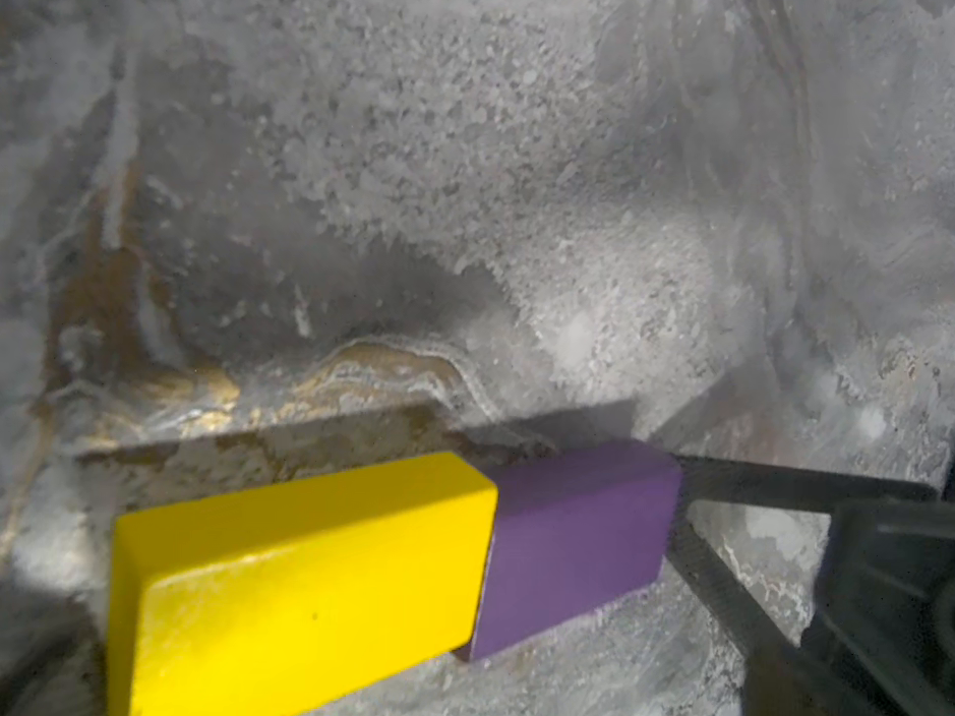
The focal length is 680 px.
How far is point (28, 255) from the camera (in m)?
0.080
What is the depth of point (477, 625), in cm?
12.4
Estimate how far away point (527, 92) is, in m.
0.121
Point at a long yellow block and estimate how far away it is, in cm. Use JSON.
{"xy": [283, 591], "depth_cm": 9.6}
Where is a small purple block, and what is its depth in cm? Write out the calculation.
Position in the image: (588, 506)
Edges: (526, 463), (590, 610)
Span in pixels = √((590 − 526)² + (610 − 463)²) = 160 px
Real span ≈ 3.4 cm
Depth = focal length × real span ÷ span in pixels = 680 × 3.4 ÷ 160 = 14.4 cm
